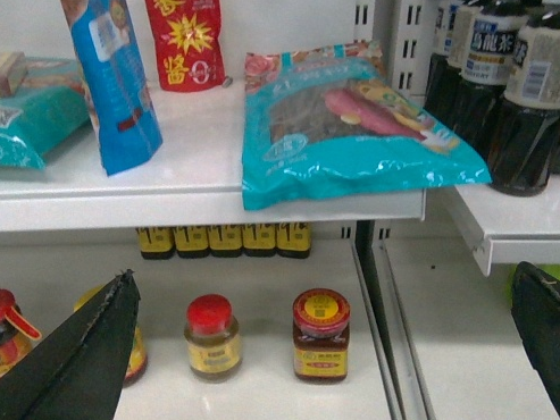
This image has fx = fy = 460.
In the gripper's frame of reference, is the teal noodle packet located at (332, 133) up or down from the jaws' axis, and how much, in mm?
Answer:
down: 92 millimetres
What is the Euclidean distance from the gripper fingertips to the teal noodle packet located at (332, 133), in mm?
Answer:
around 318 millimetres
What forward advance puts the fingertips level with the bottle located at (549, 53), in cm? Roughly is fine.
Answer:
around 35 centimetres
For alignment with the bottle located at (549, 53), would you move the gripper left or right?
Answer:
right
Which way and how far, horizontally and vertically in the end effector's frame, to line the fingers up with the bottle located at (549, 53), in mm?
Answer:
right: 244 millimetres / down: 33 millimetres
